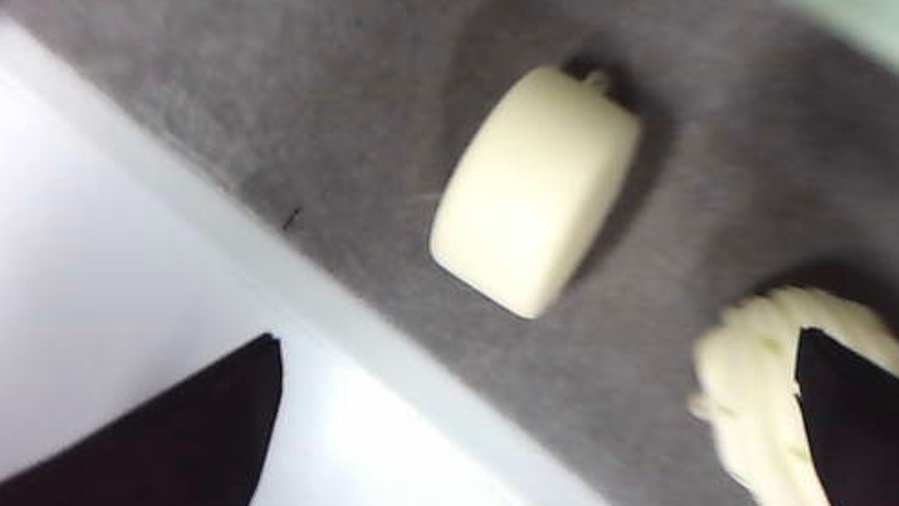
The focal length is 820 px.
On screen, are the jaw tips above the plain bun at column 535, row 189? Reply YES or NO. NO.
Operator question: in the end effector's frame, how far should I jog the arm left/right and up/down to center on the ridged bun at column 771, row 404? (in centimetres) Go 5.5 centimetres to the right and 5.3 centimetres down.
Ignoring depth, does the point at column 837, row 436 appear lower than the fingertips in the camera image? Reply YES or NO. YES.
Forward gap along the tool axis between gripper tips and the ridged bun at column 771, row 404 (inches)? Still 2.3 inches.
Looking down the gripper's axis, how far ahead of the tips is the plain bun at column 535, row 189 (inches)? It's 3.1 inches.
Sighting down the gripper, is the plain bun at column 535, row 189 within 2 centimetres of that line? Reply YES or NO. YES
